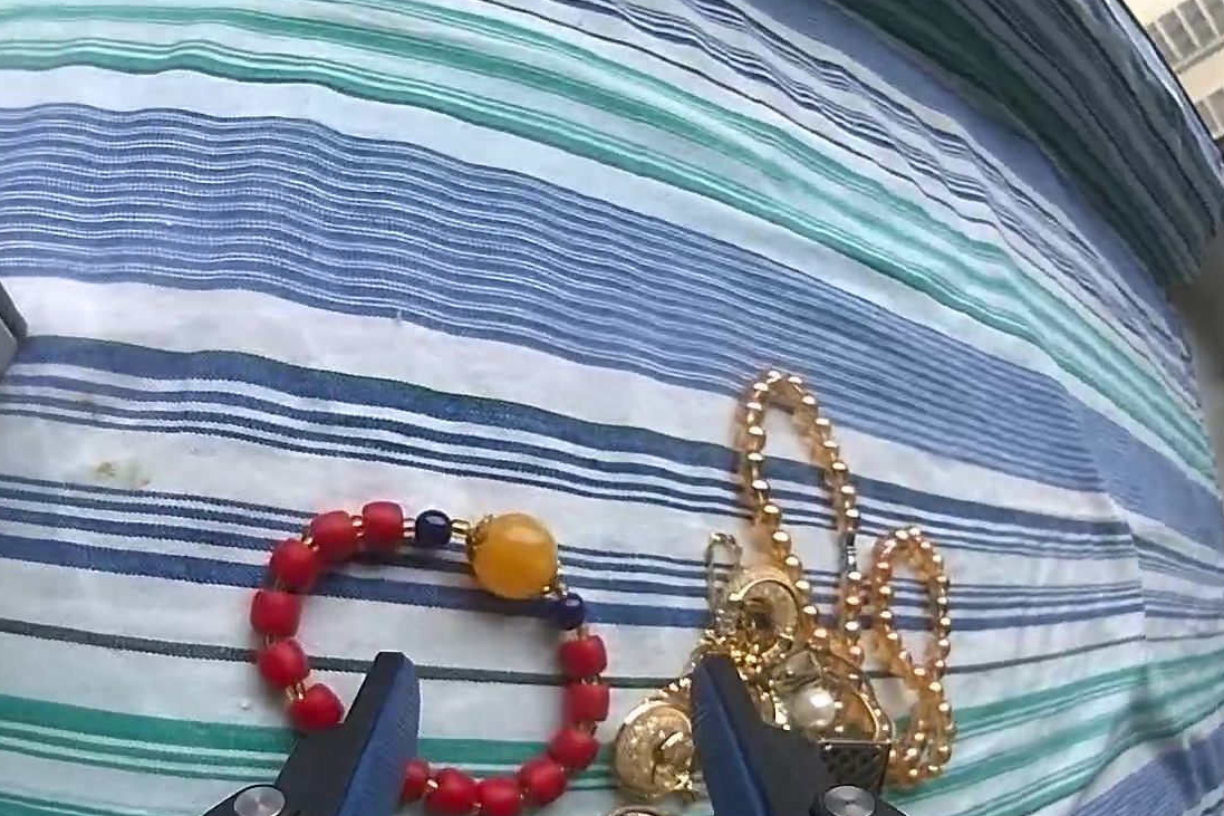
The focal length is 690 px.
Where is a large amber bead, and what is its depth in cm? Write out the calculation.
Position in the image: (511, 549)
Edge pixels: (470, 556), (557, 556)
Size in pixels = 557 - 470 = 87 px
Physical size ~ 1.7 cm
Depth = focal length * physical size / size in pixels = 690 * 1.7 / 87 = 13.5 cm
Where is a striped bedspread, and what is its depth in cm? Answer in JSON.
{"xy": [368, 146], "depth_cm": 15.4}
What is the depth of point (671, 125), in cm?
19.7
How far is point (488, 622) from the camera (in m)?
0.141
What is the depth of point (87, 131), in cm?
12.5
